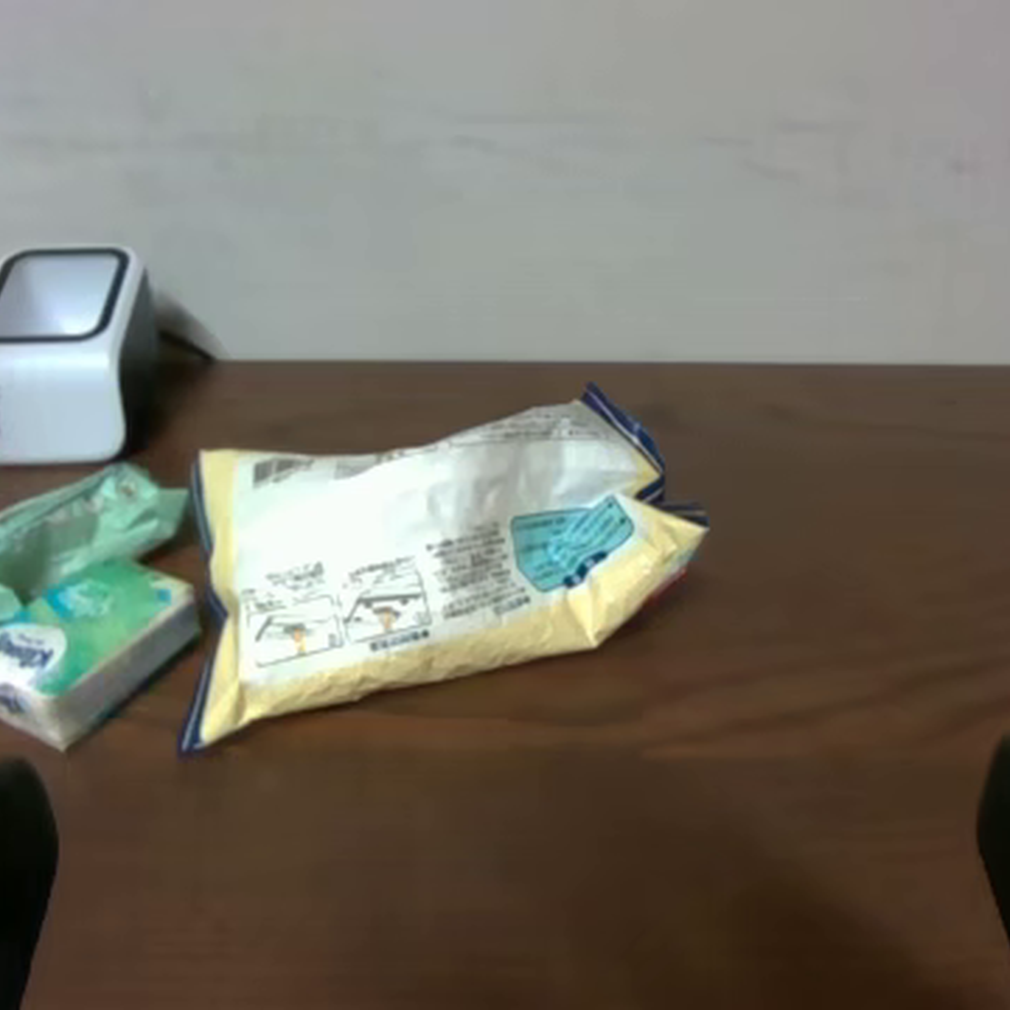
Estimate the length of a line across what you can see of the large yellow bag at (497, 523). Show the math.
Real size ≈ 17.9 cm
Edge pixels: (212, 598), (663, 481)
Apparent size = √((663 - 212)² + (598 - 481)²) = 466 px
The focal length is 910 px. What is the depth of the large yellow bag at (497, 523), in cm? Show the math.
Depth = focal length · real size / apparent size = 910 · 17.9 / 466 = 35.0 cm
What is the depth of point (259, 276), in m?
0.578
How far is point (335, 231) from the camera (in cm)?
56.3
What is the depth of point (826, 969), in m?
0.246
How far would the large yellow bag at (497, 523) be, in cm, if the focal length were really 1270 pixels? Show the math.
Depth = focal length · real size / apparent size = 1270 · 17.9 / 466 = 48.8 cm
